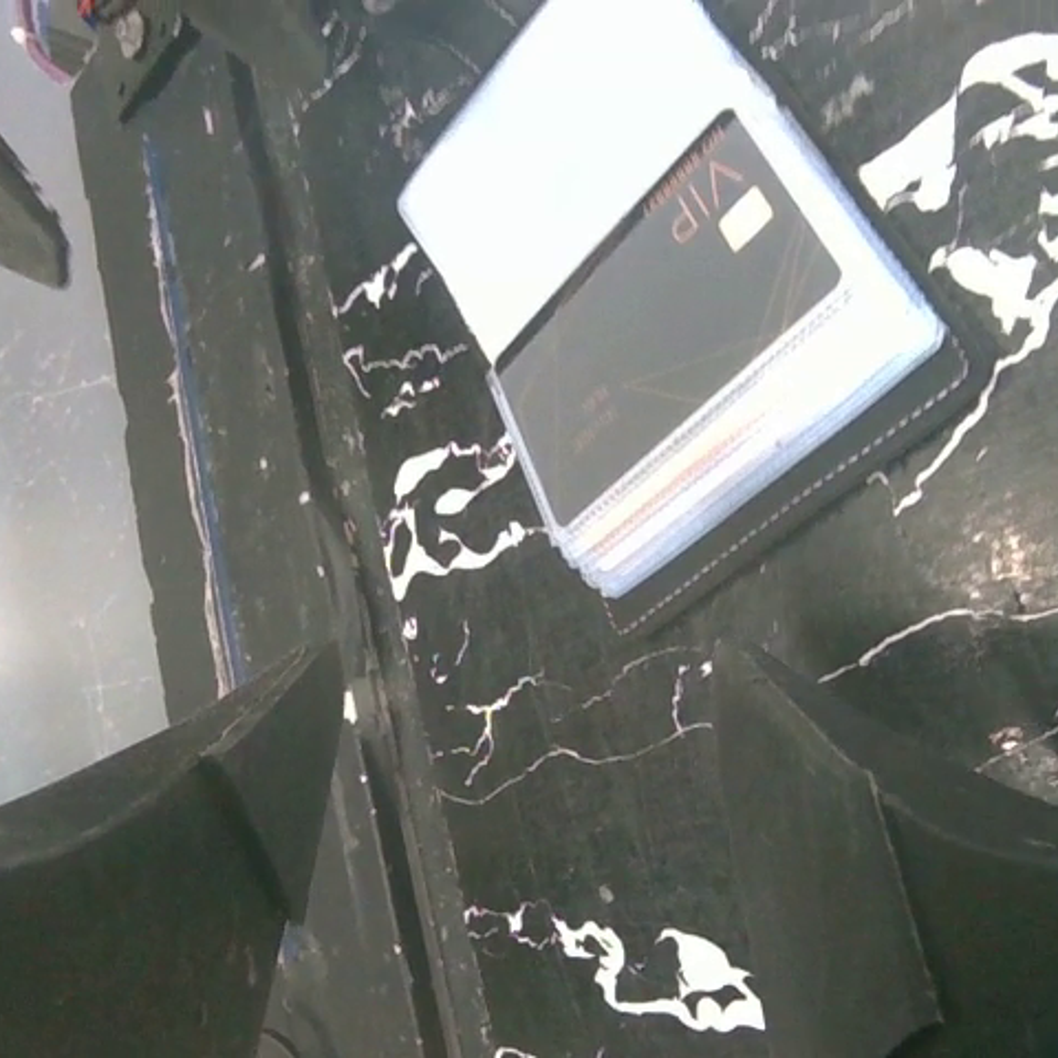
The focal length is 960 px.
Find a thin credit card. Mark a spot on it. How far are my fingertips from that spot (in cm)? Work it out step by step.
Where the fingertips would meet: at (525, 661), depth ≈ 14.9 cm
Thin credit card: at (713, 270), depth ≈ 20.1 cm
Ahead = object depth − fingertip depth = 20.1 − 14.9 = 5.2 cm
Right of the fingertips ≈ 3.9 cm
Down from the fingertips ≈ -7.6 cm
Straight-line distance = √(ahead² + right² + down²) = √(5.2² + 3.9² + (-7.6)²) = 10.0 cm
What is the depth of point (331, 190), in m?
0.324
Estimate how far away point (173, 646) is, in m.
0.392
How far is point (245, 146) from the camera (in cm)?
36.2
